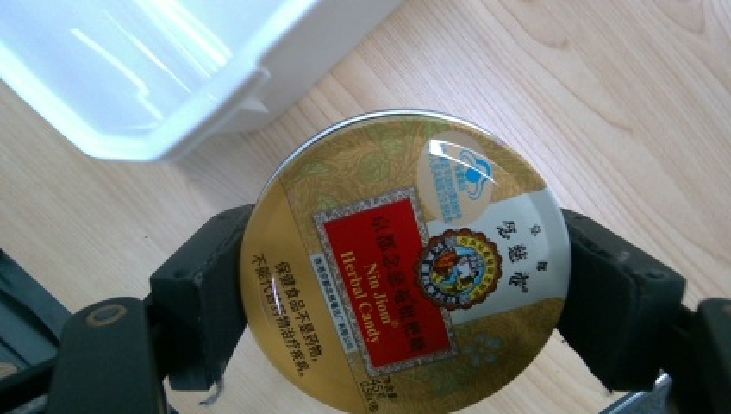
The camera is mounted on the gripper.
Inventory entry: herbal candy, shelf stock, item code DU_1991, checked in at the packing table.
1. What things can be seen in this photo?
A round gold candy tin, a white plastic container, black gripper fingers and a light wood-grain surface.
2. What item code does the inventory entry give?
DU_1991
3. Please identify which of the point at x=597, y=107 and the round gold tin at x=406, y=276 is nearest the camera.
the round gold tin at x=406, y=276
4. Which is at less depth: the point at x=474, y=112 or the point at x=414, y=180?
the point at x=414, y=180
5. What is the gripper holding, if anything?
A round tin of herbal candy.
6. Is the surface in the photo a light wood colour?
Yes, it is.
